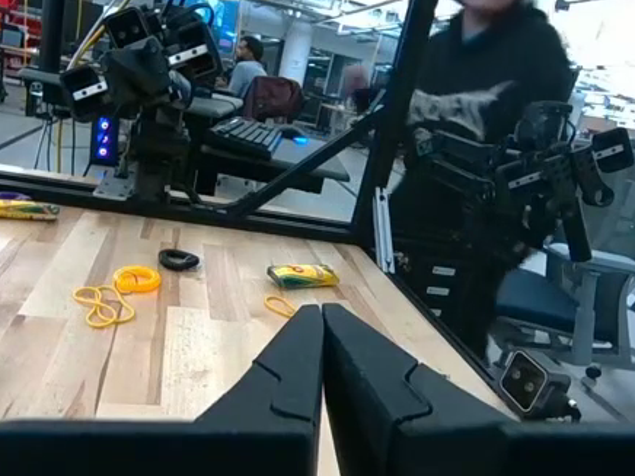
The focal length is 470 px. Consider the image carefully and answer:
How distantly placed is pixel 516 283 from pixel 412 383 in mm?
1938

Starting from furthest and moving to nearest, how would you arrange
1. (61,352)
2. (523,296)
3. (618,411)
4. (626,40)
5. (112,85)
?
(626,40) → (618,411) → (523,296) → (112,85) → (61,352)

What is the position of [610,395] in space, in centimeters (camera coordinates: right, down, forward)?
(137.0, 73.9, 231.2)

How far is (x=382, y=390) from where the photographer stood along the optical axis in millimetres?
67

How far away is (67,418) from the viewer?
0.995 ft

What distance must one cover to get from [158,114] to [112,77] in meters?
0.156

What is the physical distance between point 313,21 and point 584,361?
392.8 cm

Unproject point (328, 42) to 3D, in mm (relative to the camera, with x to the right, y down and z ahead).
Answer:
(95, -1888, 4581)

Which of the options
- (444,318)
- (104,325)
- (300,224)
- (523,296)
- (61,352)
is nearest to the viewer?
(61,352)

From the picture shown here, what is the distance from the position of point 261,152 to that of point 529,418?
2.642ft

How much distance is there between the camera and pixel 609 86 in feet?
13.618

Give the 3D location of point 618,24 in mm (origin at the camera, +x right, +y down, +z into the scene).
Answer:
(2504, -1793, 4135)

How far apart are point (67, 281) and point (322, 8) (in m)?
4.595

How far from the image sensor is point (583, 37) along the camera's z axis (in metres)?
4.333

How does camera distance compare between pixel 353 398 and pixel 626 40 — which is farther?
pixel 626 40

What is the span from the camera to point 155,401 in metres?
0.342

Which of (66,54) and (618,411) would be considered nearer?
(66,54)

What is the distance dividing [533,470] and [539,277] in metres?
2.174

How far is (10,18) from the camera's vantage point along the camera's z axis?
4.478 meters

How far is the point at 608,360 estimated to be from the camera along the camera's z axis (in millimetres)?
1639

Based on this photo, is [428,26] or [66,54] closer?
[428,26]

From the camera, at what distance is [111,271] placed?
1.699ft

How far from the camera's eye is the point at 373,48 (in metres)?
4.676
